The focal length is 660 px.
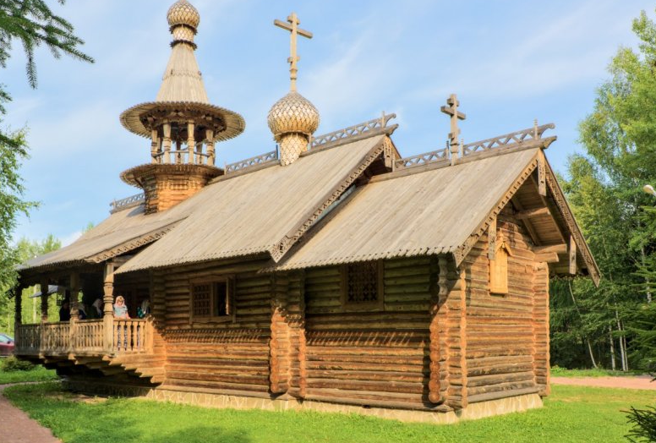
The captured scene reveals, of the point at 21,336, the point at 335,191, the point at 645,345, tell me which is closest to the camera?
the point at 645,345

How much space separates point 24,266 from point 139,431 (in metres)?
10.0

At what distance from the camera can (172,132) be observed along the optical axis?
2578 centimetres

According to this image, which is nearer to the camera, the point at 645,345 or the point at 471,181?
the point at 645,345

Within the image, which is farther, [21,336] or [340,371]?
[21,336]

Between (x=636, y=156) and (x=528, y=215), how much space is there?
1800 cm

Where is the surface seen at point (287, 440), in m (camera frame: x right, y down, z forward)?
(-0.76, 4.14, 12.44)

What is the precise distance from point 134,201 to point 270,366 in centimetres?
1540

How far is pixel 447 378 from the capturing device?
14.1 meters

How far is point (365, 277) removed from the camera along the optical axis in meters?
15.8

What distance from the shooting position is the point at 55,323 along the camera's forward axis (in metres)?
19.6

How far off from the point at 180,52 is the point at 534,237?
15.9m

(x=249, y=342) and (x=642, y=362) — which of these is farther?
(x=249, y=342)

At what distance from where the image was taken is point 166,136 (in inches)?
981

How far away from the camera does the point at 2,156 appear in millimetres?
19660

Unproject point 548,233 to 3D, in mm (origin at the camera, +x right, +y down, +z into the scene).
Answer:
(6101, 337, 18530)

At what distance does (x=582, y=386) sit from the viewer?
23.7m

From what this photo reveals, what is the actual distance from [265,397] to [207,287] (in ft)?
12.5

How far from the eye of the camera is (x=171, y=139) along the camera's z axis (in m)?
25.4

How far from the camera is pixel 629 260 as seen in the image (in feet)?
118

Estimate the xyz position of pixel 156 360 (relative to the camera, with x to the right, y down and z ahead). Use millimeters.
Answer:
(-5021, 4076, 19160)

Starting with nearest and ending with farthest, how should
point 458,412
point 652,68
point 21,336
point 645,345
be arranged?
point 645,345 < point 458,412 < point 21,336 < point 652,68

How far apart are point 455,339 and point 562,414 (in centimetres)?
417
